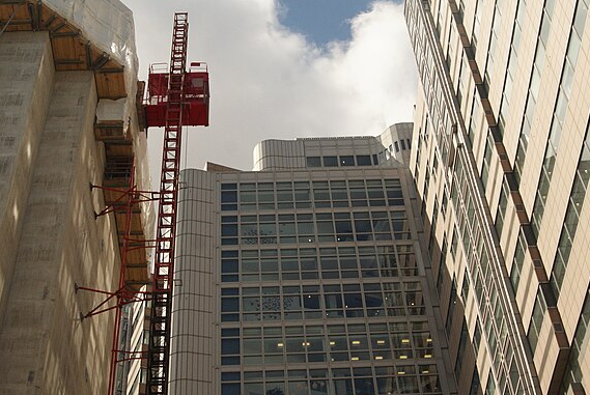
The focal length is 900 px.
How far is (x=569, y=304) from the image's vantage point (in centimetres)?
4062

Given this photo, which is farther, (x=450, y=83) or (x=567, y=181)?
(x=450, y=83)

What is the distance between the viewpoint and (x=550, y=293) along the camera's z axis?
142ft

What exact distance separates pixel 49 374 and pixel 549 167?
25155mm

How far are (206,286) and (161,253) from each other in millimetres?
11447

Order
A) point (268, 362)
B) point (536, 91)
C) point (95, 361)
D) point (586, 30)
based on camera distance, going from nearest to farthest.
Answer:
point (586, 30)
point (536, 91)
point (95, 361)
point (268, 362)

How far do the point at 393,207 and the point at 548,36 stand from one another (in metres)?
35.7

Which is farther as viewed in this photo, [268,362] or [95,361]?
[268,362]

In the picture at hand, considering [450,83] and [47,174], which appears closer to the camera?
[47,174]

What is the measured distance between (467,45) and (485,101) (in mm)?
5724

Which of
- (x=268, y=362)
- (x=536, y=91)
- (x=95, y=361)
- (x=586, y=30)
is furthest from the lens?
(x=268, y=362)

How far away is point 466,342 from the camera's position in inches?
2415

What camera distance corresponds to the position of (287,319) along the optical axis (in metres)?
69.2

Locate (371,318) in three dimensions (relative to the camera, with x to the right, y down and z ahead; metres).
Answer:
(5.90, 9.33, 69.23)

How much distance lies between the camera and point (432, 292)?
2783 inches

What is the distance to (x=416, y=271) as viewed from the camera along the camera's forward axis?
72707mm

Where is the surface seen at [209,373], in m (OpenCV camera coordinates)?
(-6.14, 12.74, 65.03)

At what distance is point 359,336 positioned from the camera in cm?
6803

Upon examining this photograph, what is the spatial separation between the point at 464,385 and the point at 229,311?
18.8m

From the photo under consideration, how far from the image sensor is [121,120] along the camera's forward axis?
51.6m

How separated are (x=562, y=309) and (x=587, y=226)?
16.9ft

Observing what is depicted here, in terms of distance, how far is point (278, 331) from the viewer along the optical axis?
224 feet

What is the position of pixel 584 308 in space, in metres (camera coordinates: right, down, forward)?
(12.51, 4.80, 38.93)
